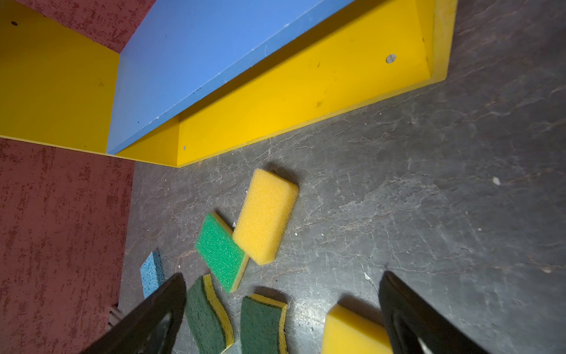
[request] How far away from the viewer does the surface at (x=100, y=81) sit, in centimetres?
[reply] 37.7 cm
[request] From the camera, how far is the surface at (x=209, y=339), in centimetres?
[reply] 31.1 cm
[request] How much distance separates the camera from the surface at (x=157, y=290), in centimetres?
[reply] 8.2 cm
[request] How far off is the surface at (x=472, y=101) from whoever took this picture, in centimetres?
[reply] 18.1 cm
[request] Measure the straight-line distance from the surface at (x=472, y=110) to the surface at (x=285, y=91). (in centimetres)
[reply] 21.4 cm
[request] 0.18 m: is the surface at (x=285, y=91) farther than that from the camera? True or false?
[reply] true
